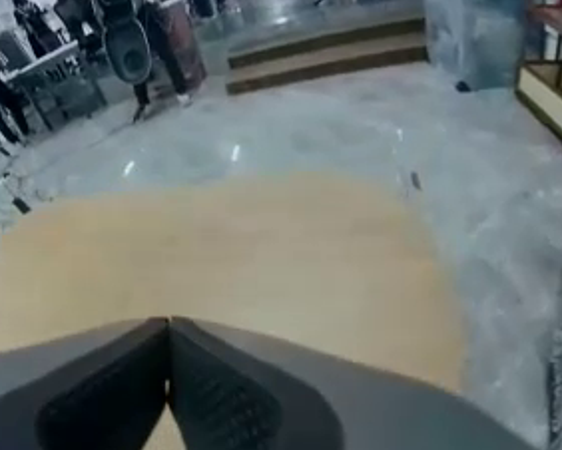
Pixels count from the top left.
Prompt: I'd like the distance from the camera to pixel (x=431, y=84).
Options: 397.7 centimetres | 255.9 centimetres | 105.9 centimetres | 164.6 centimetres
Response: 164.6 centimetres

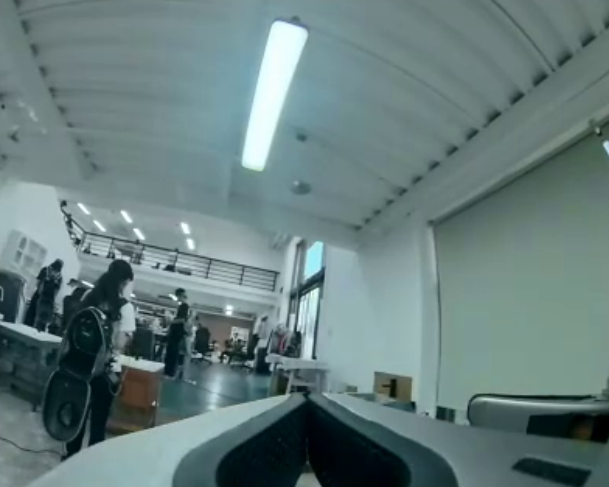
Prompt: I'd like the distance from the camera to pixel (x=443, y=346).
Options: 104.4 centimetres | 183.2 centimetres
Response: 183.2 centimetres

